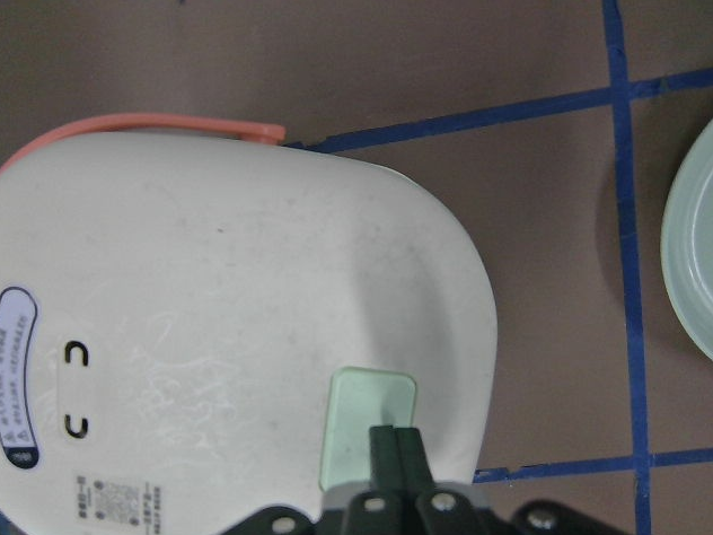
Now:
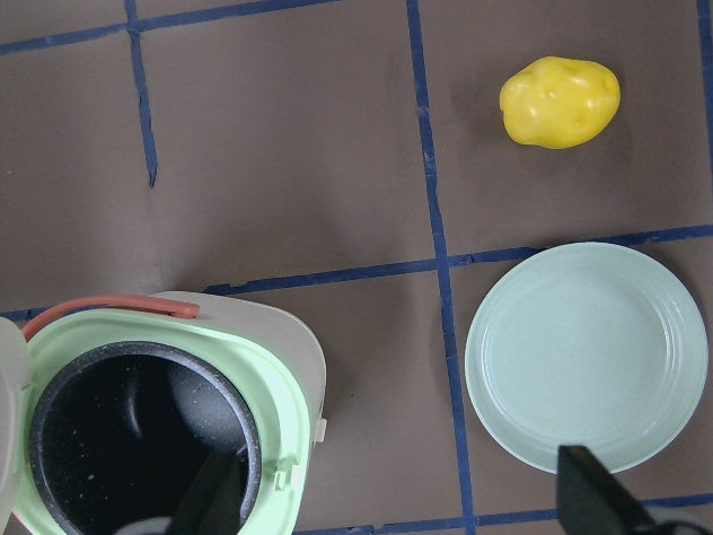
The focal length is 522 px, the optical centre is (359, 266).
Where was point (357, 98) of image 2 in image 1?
out of view
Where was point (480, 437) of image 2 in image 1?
[663, 348]
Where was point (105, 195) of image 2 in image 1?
[116, 19]
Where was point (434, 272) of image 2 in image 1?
[608, 108]
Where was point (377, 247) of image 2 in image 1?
[520, 74]
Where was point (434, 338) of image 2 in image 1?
[604, 208]
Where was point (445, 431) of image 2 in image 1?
[613, 341]
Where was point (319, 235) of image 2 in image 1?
[433, 60]
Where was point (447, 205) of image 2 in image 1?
[631, 2]
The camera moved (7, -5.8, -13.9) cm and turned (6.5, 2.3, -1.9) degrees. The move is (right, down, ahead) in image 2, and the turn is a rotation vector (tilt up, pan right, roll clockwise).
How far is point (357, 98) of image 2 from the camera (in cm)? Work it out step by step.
In image 1: out of view, so can't triangulate
Estimated depth ~ 45.3 cm
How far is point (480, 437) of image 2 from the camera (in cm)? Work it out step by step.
In image 1: (663, 348)
Lens distortion: small
Corrected for the turn = (663, 348) rotated by (-6.5, -2.3, 1.9) degrees = (639, 417)
Disparity in x = 639 - 480 = 159 px
Pixels from centre = 639 - 359 = 280 px
Depth = (focal length * move right - pixels from centre * move ahead) / disparity = (522 * 7 - 280 * (-13.9)) / 159 = (3654 - (-3892)) / 159 = 7546 / 159 = 47.5 cm
